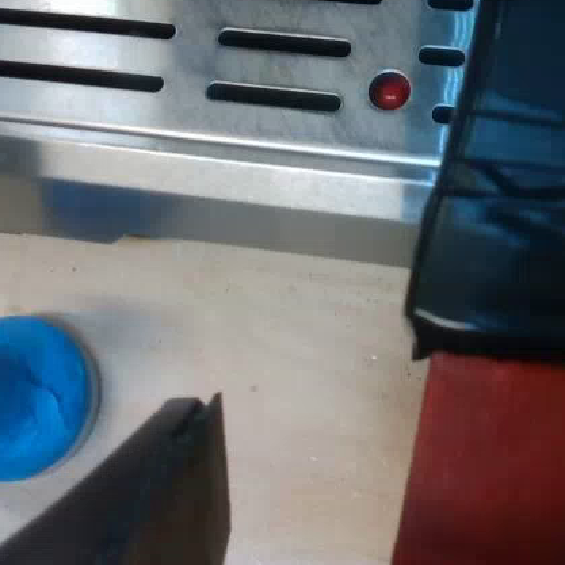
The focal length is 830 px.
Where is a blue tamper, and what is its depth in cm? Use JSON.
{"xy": [12, 396], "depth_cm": 23.9}
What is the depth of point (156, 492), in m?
0.09
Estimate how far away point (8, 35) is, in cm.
23.4
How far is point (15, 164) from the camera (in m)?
0.23
